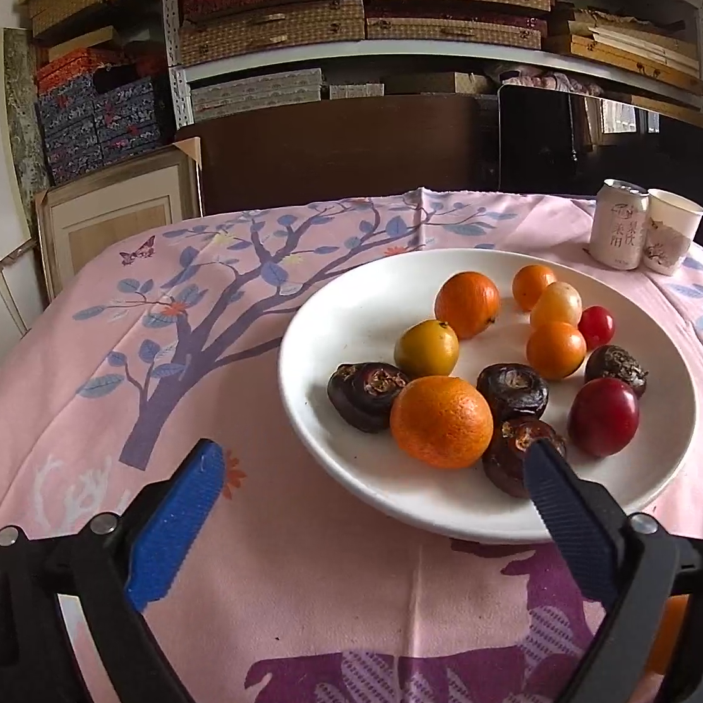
Operator: To land on the large orange located at (x=443, y=425), should the paper cup located at (x=674, y=217) move up or down on screen?
Robot: Down.
Operator: Is the large orange located at (x=443, y=425) narrow enough for the jaws at an opening of 3 cm? True or false?
Robot: False.
Operator: The paper cup located at (x=674, y=217) is the goal; which way does the large orange located at (x=443, y=425) move relative to the camera: farther or closer?
Robot: Farther.
Operator: To get to the large orange located at (x=443, y=425), which way along the depth axis does the white plate located at (x=355, y=319) move, closer to the camera or farther from it?
Robot: Closer.
Operator: In which direction, left or right, would the paper cup located at (x=674, y=217) need to slide to be horizontally centred in this wrist-camera image?
Robot: Left.
Operator: Considering only the image's vertical axis, to reach the white plate located at (x=355, y=319), which way does the large orange located at (x=443, y=425) need to move?
Robot: Up.
Operator: To get to the white plate located at (x=355, y=319) in this view, which way must the paper cup located at (x=674, y=217) slide, left or right?
Robot: Left.
Operator: Going by the image alone, is the large orange located at (x=443, y=425) on the right or the left of the paper cup located at (x=674, y=217)?
Robot: Left.
